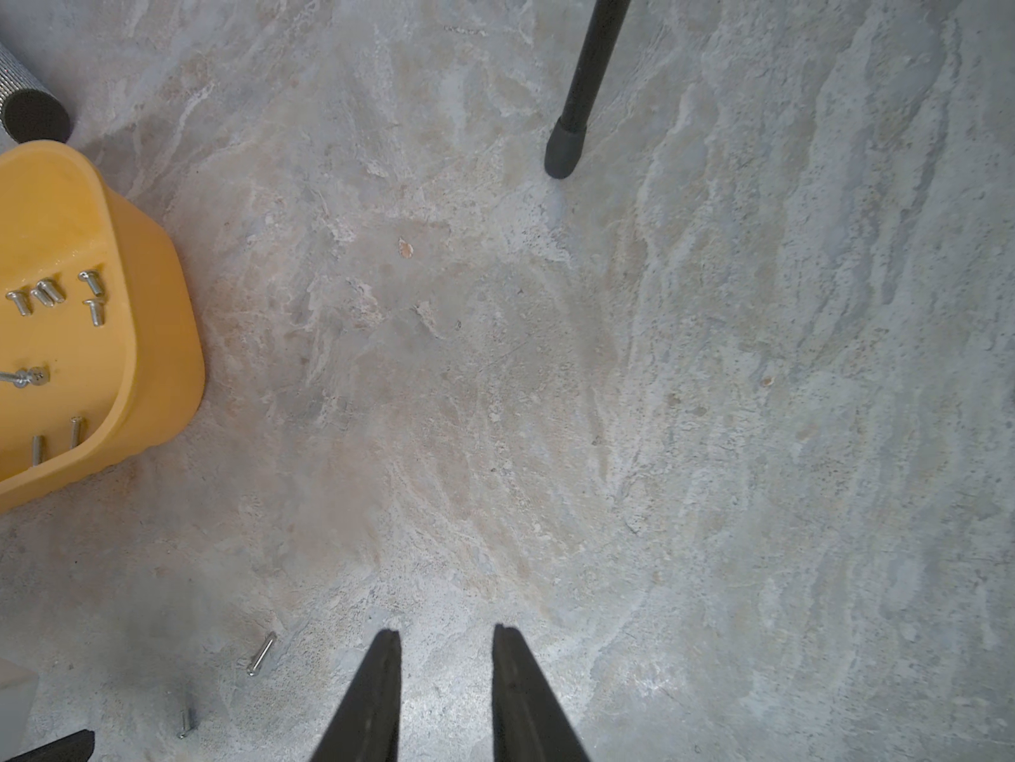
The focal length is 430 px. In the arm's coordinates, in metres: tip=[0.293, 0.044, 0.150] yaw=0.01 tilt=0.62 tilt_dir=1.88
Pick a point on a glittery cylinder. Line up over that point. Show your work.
Glittery cylinder: at (26, 109)
Spot straight below the gripper: (502, 536)
Error right in the image ≈ -0.313 m
Error up in the image ≈ 0.256 m
Image right, in the arm's axes = (cos(yaw), sin(yaw)) = (cos(0.01), sin(0.01)) = (1.000, 0.010)
Image up, in the arm's axes = (-sin(yaw), cos(yaw)) = (-0.010, 1.000)
Move = error right × image right + error up × image up = -0.313 × (1.000, 0.010) + 0.256 × (-0.010, 1.000) = (-0.316, 0.253) m
Goal = tip + move = (0.293, 0.044) + (-0.316, 0.253) = (-0.023, 0.297) m
Distance to move = √((-0.316)² + 0.253²) = 0.405 m
Lined up before moving (within 0.02 m)? 0.405 ≥ 0.02, so no
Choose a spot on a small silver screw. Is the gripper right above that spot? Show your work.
Small silver screw: at (90, 276)
Spot straight below the gripper: (502, 536)
Error right in the image ≈ -0.275 m
Error up in the image ≈ 0.153 m
Image right, in the arm's axes = (cos(yaw), sin(yaw)) = (cos(0.01), sin(0.01)) = (1.000, 0.010)
Image up, in the arm's axes = (-sin(yaw), cos(yaw)) = (-0.010, 1.000)
Move = error right × image right + error up × image up = -0.275 × (1.000, 0.010) + 0.153 × (-0.010, 1.000) = (-0.277, 0.150) m
Goal = tip + move = (0.293, 0.044) + (-0.277, 0.150) = (0.016, 0.194) m
Distance to move = √((-0.277)² + 0.150²) = 0.315 m
Lined up (within 0.02 m)? 0.315 ≥ 0.02, so no
